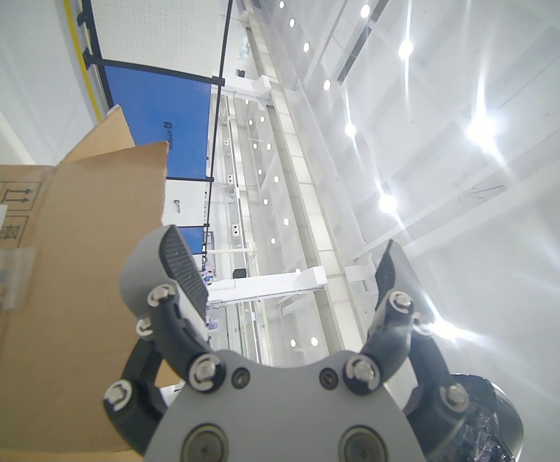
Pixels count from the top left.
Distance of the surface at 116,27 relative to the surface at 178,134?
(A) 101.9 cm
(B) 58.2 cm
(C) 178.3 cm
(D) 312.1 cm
A
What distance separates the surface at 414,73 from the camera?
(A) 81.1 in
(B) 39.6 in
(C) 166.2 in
C
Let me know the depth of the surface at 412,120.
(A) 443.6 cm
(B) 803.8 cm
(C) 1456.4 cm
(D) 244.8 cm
A
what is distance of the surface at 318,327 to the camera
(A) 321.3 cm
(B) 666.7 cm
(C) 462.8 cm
B
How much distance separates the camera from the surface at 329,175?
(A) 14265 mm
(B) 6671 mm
B
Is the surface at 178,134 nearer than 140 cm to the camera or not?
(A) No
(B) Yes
A
